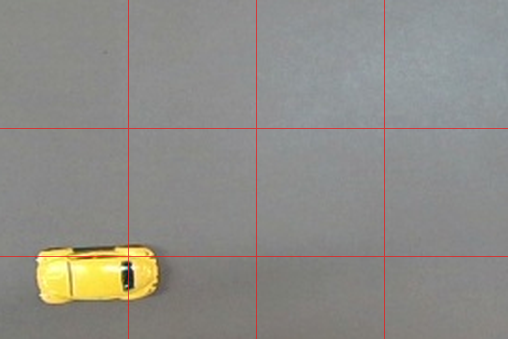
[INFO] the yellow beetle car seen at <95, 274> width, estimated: 2 in
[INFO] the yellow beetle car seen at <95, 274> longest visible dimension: 4 in
